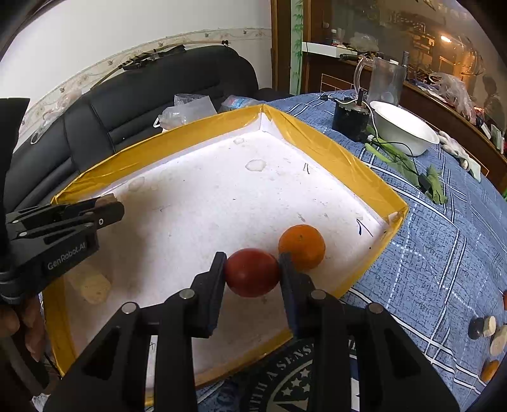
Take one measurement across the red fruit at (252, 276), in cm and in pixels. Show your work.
Real size ≈ 2.8 cm
Opposite edges: (249, 247), (255, 297)
Apparent size = √((255 - 249)² + (297 - 247)²) = 50 px
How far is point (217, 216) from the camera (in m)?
0.18
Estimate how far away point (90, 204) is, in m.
0.14
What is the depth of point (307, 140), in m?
0.22
